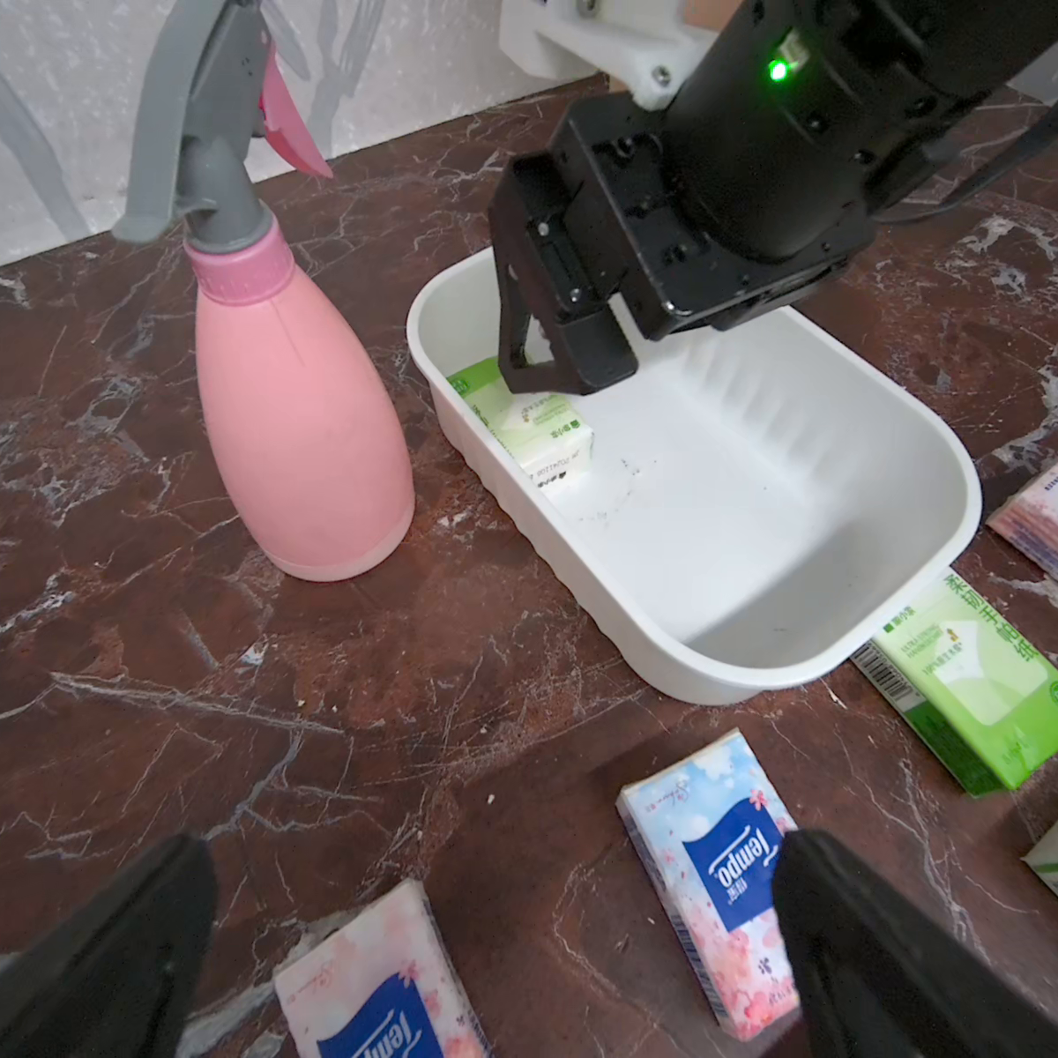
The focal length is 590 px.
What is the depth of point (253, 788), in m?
0.24
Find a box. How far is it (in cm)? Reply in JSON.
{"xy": [709, 821], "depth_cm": 20.9}
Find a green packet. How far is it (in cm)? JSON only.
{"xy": [985, 699], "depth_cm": 22.8}
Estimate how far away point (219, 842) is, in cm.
23.5
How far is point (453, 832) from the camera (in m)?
0.23
